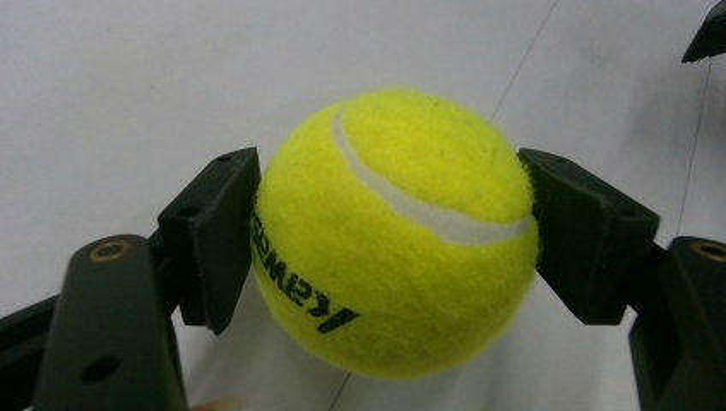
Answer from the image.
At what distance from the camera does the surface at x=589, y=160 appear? 162 mm
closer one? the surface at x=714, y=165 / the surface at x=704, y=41 the surface at x=704, y=41
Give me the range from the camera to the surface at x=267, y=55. 146 mm
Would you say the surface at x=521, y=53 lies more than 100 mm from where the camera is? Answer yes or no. yes
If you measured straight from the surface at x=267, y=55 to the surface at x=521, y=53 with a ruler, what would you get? 121 mm
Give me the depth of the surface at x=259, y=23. 151 mm
